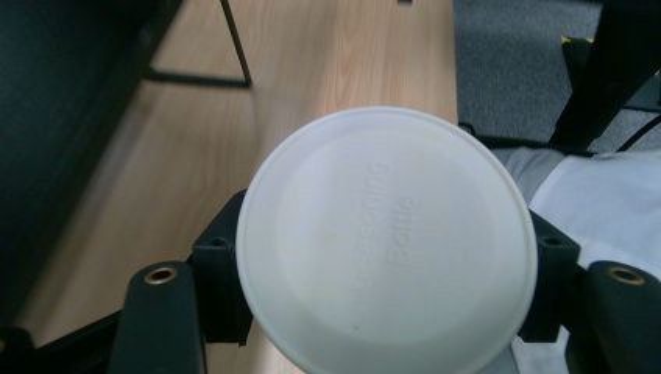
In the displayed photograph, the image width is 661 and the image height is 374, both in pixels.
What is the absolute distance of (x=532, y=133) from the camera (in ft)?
3.789

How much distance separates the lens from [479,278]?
0.232 ft

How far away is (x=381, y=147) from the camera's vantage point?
82 mm

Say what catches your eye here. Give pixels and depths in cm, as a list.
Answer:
- round white plastic lid (387, 237): 7.5 cm

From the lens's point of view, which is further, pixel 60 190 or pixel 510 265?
pixel 60 190

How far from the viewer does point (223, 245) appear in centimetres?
7.5

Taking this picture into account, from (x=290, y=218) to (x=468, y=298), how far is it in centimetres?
4.1

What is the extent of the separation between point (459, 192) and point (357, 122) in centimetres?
2.9

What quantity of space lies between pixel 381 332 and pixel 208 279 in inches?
1.52

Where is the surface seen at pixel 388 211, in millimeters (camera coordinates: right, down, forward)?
(13, 5, 77)

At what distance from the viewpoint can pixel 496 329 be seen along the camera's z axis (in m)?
0.066

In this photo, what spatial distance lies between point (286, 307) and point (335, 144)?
39 millimetres

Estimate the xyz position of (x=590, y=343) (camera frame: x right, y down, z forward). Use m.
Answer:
(0.050, 0.030, 0.064)

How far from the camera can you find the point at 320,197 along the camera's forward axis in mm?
78

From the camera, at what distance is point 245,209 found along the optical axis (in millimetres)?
77

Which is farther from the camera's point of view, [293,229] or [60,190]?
[60,190]

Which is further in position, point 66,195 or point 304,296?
point 66,195

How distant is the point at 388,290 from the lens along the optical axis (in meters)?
0.070
